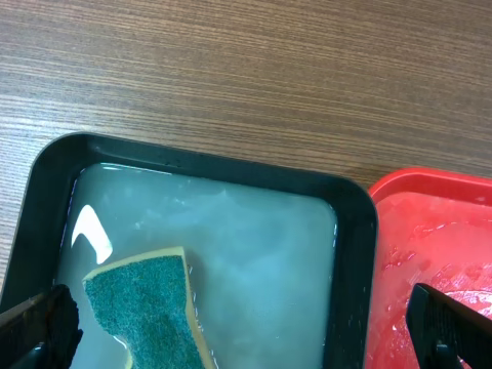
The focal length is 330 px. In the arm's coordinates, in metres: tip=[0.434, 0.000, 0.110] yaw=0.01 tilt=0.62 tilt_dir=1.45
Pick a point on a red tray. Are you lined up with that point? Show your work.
Red tray: at (475, 231)
Going straight down, the gripper lands at: (224, 268)
Gap right in the image ≈ 0.175 m
Gap up in the image ≈ 0.024 m
Image right, in the arm's axes = (cos(yaw), sin(yaw)) = (cos(0.01), sin(0.01)) = (1.000, 0.010)
Image up, in the arm's axes = (-sin(yaw), cos(yaw)) = (-0.010, 1.000)
Move = gap right × image right + gap up × image up = 0.175 × (1.000, 0.010) + 0.024 × (-0.010, 1.000) = (0.175, 0.026) m
New position = tip + move = (0.434, 0.000) + (0.175, 0.026) = (0.609, 0.026) m
Distance to move = √(0.175² + 0.026²) = 0.177 m
Lined up (within 0.02 m)? 0.177 ≥ 0.02, so no
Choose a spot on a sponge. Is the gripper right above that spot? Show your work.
Sponge: at (137, 291)
Going straight down, the gripper lands at: (224, 268)
Gap right in the image ≈ -0.047 m
Gap up in the image ≈ -0.011 m
Image right, in the arm's axes = (cos(yaw), sin(yaw)) = (cos(0.01), sin(0.01)) = (1.000, 0.010)
Image up, in the arm's axes = (-sin(yaw), cos(yaw)) = (-0.010, 1.000)
Move = gap right × image right + gap up × image up = -0.047 × (1.000, 0.010) + (-0.011) × (-0.010, 1.000) = (-0.047, -0.011) m
New position = tip + move = (0.434, 0.000) + (-0.047, -0.011) = (0.387, -0.011) m
Distance to move = √((-0.047)² + (-0.011)²) = 0.048 m
Lined up (within 0.02 m)? 0.048 ≥ 0.02, so no
